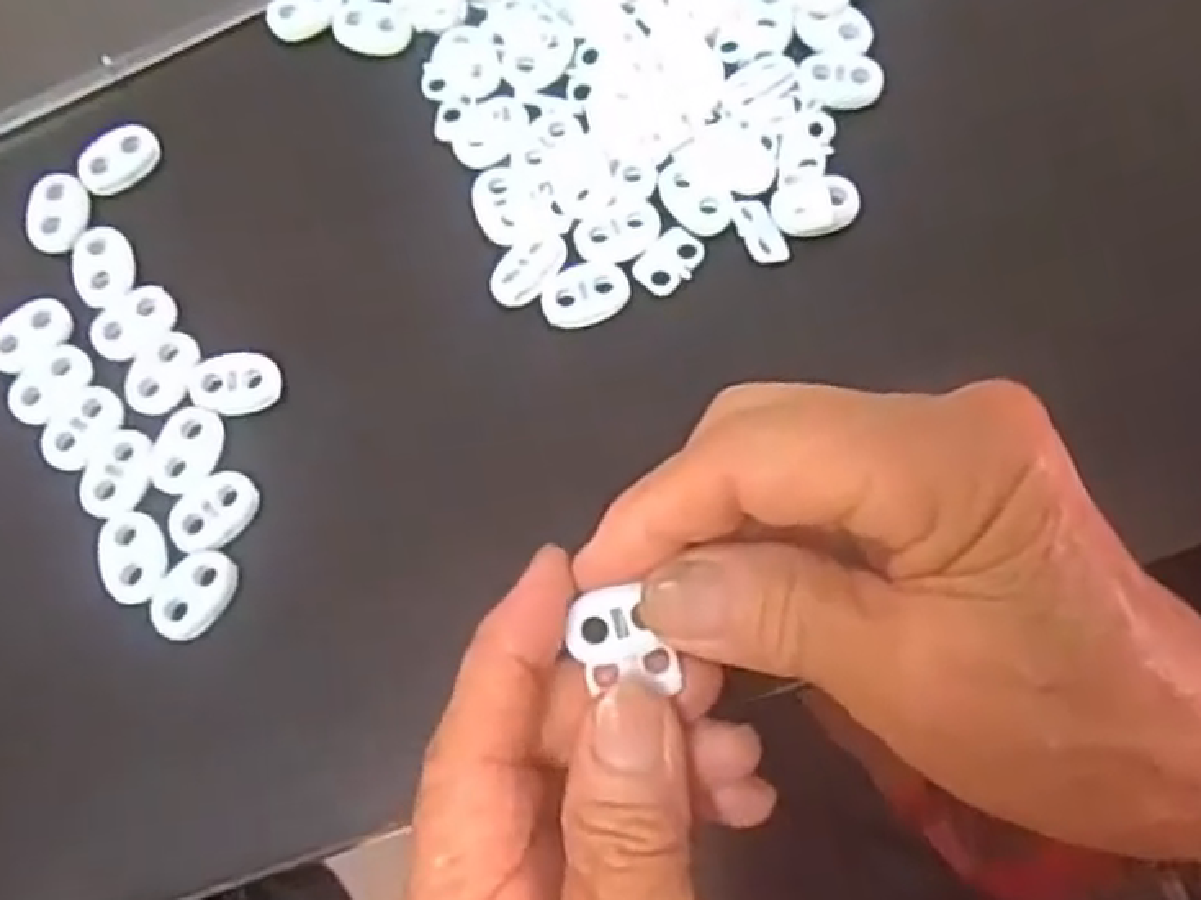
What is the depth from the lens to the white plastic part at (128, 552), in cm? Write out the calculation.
Opposite edges: (133, 510), (133, 605)
Actual span parallel to the image plane ≈ 2.2 cm
Span in pixels = 605 - 510 = 95 px
Focal length ≈ 1160 px
Distance from the camera = focal length * actual span / span in pixels = 1160 * 2.2 / 95 = 26.9 cm
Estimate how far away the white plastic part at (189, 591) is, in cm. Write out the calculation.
Opposite edges: (227, 555), (159, 634)
Actual span parallel to the image plane ≈ 2.5 cm
Span in pixels = sqrt((227 - 159)^2 + (634 - 555)^2) = 104 px
Distance from the camera = focal length * actual span / span in pixels = 1160 * 2.5 / 104 = 27.9 cm
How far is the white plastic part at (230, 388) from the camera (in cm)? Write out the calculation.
Opposite edges: (188, 384), (283, 384)
Actual span parallel to the image plane ≈ 2.4 cm
Span in pixels = 283 - 188 = 95 px
Distance from the camera = focal length * actual span / span in pixels = 1160 * 2.4 / 95 = 29.3 cm
